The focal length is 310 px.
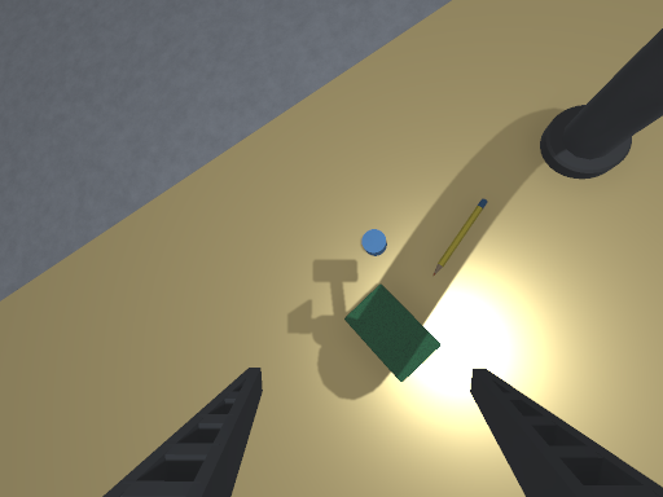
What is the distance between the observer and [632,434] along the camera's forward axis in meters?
0.331

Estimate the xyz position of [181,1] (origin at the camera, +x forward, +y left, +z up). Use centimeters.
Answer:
(147.7, 70.1, 115.7)

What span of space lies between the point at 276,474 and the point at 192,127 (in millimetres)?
1326

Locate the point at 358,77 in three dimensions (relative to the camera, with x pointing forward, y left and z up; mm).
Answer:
(481, -41, 262)

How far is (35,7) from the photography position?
1.704m

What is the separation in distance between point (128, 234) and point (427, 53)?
1.791 feet

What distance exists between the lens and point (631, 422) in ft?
1.093

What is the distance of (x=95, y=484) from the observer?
0.447m

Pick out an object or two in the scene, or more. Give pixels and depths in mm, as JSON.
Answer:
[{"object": "pencil", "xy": [461, 234], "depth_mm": 398}, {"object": "sponge", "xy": [391, 333], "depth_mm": 370}, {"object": "cylinder", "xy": [374, 242], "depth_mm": 402}]

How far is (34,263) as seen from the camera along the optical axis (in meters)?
1.368

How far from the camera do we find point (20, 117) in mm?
1564

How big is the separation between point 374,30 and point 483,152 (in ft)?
3.549

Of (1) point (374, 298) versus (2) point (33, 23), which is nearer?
(1) point (374, 298)

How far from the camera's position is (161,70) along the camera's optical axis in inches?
56.03

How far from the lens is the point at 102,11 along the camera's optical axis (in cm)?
158.3

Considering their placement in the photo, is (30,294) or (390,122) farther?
(30,294)

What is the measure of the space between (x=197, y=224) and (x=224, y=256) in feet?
0.241

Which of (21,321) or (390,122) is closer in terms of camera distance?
(390,122)
